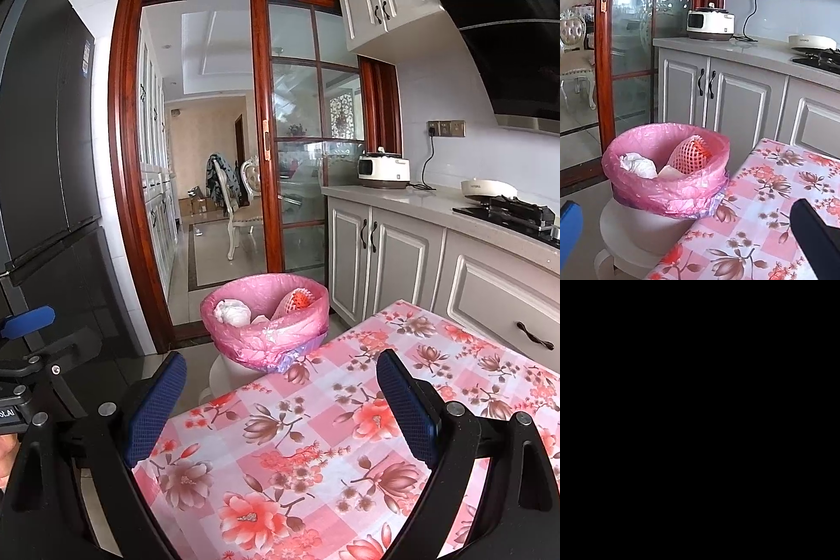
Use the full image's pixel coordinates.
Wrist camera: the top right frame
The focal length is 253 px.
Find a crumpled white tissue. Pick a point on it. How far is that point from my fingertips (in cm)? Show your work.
Where the fingertips would meet: pixel (686, 198), depth ~ 13.1 cm
Crumpled white tissue: pixel (641, 165), depth ~ 45.6 cm
Forward = object depth - fingertip depth = 45.6 - 13.1 = 32.5 cm
Right of the fingertips ~ -8.4 cm
Down from the fingertips ~ 2.5 cm
Total distance = sqrt(forward**2 + right**2 + down**2) = sqrt(32.5**2 + (-8.4)**2 + 2.5**2) = 33.7 cm
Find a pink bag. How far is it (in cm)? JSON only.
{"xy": [643, 190], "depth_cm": 39.9}
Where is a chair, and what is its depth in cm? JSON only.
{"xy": [569, 67], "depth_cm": 235.9}
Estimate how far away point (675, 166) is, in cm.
54.1
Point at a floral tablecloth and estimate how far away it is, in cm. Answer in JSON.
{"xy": [769, 251], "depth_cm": 35.7}
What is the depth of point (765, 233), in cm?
39.4
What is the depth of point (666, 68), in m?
1.321
